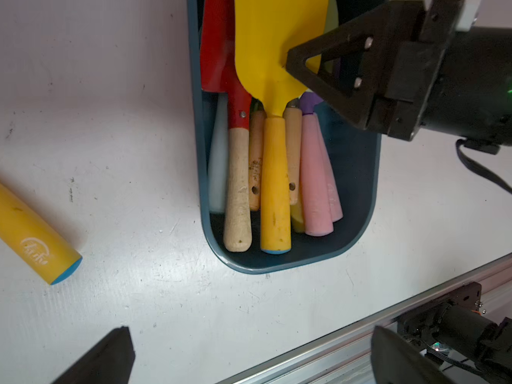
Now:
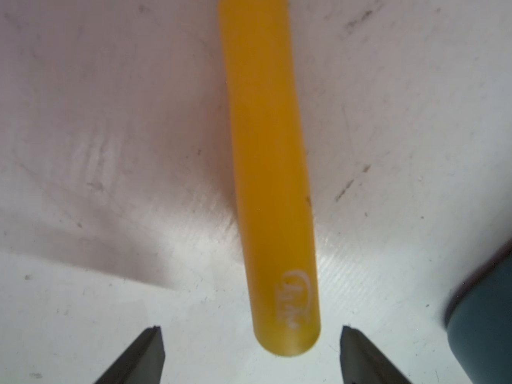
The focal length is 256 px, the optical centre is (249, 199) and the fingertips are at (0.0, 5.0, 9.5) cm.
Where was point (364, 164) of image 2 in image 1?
[69, 178]
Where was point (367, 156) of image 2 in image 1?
[67, 174]
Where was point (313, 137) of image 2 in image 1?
[31, 183]
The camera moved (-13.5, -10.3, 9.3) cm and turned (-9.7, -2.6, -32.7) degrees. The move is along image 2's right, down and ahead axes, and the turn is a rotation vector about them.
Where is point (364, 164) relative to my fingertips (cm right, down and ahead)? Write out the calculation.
In image 1: (69, 178)
Lens distortion: small
Without the rotation = (69, 178) rotated by (9.7, 2.6, 32.7) degrees = (128, 42)
Parallax in x = 128 − 364 = -236 px
Pixels from centre = 128 − 249 = -121 px
Depth = (focal length × move right − pixels from centre × move ahead) / parallax = (256 × (-13.5) − (-121) × 9.3) / (-236) = (-3456 − (-1125.3)) / (-236) = -2330.7 / (-236) = 9.9 cm
Right of the camera = (x − centre x) × depth / focal length = (364 − 249) × 9.9 / 256 = 4.4 cm
Down from the camera = (y − centre y) × depth / focal length = (164 − 199) × 9.9 / 256 = -1.4 cm
From the fingertips = (right, down, depth) − fingertips = (4.4, -1.4, 9.9) − (0.0, 5.0, 9.5) = (4.4, -6.4, 0.4) cm
Between the fingers? no
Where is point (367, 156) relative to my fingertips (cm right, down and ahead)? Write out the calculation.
In image 1: (67, 174)
Lens distortion: small
Without the rotation = (67, 174) rotated by (9.7, 2.6, 32.7) degrees = (128, 37)
Parallax in x = 128 − 367 = -239 px
Pixels from centre = 128 − 249 = -121 px
Depth = (focal length × move right − pixels from centre × move ahead) / parallax = (256 × (-13.5) − (-121) × 9.3) / (-239) = (-3456 − (-1125.3)) / (-239) = -2330.7 / (-239) = 9.8 cm
Right of the camera = (x − centre x) × depth / focal length = (367 − 249) × 9.8 / 256 = 4.5 cm
Down from the camera = (y − centre y) × depth / focal length = (156 − 199) × 9.8 / 256 = -1.6 cm
From the fingertips = (right, down, depth) − fingertips = (4.5, -1.6, 9.8) − (0.0, 5.0, 9.5) = (4.5, -6.6, 0.3) cm
Between the fingers? no
